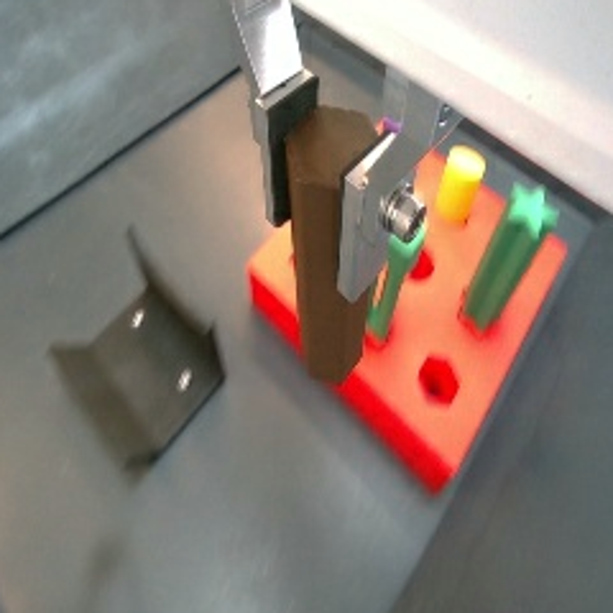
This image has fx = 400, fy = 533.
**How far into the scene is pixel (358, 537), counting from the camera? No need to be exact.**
0.33 meters.

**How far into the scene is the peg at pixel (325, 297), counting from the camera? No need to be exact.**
0.15 meters.

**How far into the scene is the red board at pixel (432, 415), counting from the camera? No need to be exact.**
0.32 meters.

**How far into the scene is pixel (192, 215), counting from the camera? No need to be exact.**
0.48 meters.

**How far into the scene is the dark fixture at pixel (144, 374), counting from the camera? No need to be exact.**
0.38 meters.

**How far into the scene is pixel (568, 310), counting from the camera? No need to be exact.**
0.41 meters.

